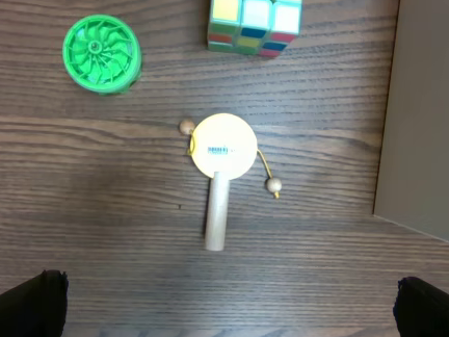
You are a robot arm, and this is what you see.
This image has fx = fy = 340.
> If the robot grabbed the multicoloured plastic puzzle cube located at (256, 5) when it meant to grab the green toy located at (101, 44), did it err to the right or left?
Right.
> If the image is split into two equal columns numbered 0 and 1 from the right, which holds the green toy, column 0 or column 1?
Column 1.
